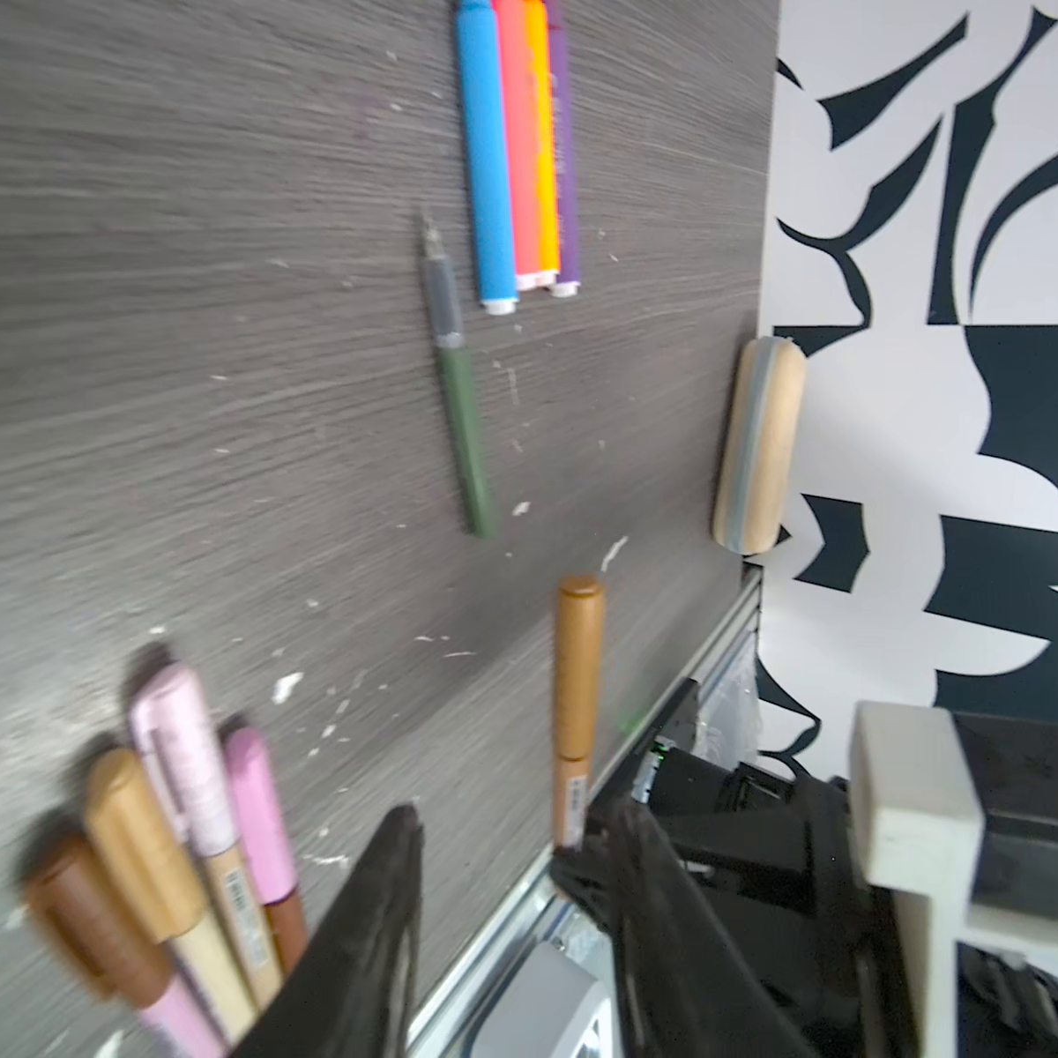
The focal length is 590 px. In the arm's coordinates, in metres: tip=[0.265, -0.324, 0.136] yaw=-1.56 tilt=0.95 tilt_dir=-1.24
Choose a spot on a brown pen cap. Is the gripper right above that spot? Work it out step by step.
Brown pen cap: at (81, 916)
Spot straight below the gripper: (154, 641)
Offset right in the picture ≈ -0.028 m
Offset up in the picture ≈ -0.059 m
Picture right, in the arm's axes = (cos(yaw), sin(yaw)) = (cos(-1.56), sin(-1.56)) = (0.011, -1.000)
Picture up, in the arm's axes = (-sin(yaw), cos(yaw)) = (1.000, 0.011)
Move = offset right · picture right + offset up · picture up = -0.028 · (0.011, -1.000) + (-0.059) · (1.000, 0.011) = (-0.059, 0.027) m
Goal = tip + move = (0.265, -0.324) + (-0.059, 0.027) = (0.206, -0.297) m
Length of the move = √((-0.059)² + 0.027²) = 0.065 m
Lined up (within 0.02 m)? 0.065 ≥ 0.02, so no
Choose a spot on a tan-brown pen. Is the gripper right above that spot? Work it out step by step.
Tan-brown pen: at (581, 604)
Spot straight below the gripper: (154, 641)
Offset right in the picture ≈ 0.059 m
Offset up in the picture ≈ 0.015 m
Picture right, in the arm's axes = (cos(yaw), sin(yaw)) = (cos(-1.56), sin(-1.56)) = (0.011, -1.000)
Picture up, in the arm's axes = (-sin(yaw), cos(yaw)) = (1.000, 0.011)
Move = offset right · picture right + offset up · picture up = 0.059 · (0.011, -1.000) + 0.015 · (1.000, 0.011) = (0.016, -0.059) m
Goal = tip + move = (0.265, -0.324) + (0.016, -0.059) = (0.281, -0.383) m
Length of the move = √(0.016² + (-0.059)²) = 0.061 m
Lined up (within 0.02 m)? 0.061 ≥ 0.02, so no
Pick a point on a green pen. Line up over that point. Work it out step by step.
Green pen: at (440, 273)
Spot straight below the gripper: (154, 641)
Offset right in the picture ≈ 0.106 m
Offset up in the picture ≈ 0.103 m
Picture right, in the arm's axes = (cos(yaw), sin(yaw)) = (cos(-1.56), sin(-1.56)) = (0.011, -1.000)
Picture up, in the arm's axes = (-sin(yaw), cos(yaw)) = (1.000, 0.011)
Move = offset right · picture right + offset up · picture up = 0.106 · (0.011, -1.000) + 0.103 · (1.000, 0.011) = (0.104, -0.105) m
Goal = tip + move = (0.265, -0.324) + (0.104, -0.105) = (0.369, -0.429) m
Length of the move = √(0.104² + (-0.105)²) = 0.148 m
Lined up before the move (within 0.02 m)? 0.148 ≥ 0.02, so no
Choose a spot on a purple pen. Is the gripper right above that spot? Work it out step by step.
Purple pen: at (563, 288)
Spot straight below the gripper: (154, 641)
Offset right in the picture ≈ 0.185 m
Offset up in the picture ≈ 0.105 m
Picture right, in the arm's axes = (cos(yaw), sin(yaw)) = (cos(-1.56), sin(-1.56)) = (0.011, -1.000)
Picture up, in the arm's axes = (-sin(yaw), cos(yaw)) = (1.000, 0.011)
Move = offset right · picture right + offset up · picture up = 0.185 · (0.011, -1.000) + 0.105 · (1.000, 0.011) = (0.107, -0.184) m
Goal = tip + move = (0.265, -0.324) + (0.107, -0.184) = (0.372, -0.508) m
Length of the move = √(0.107² + (-0.184)²) = 0.213 m
Lined up (within 0.02 m)? 0.213 ≥ 0.02, so no
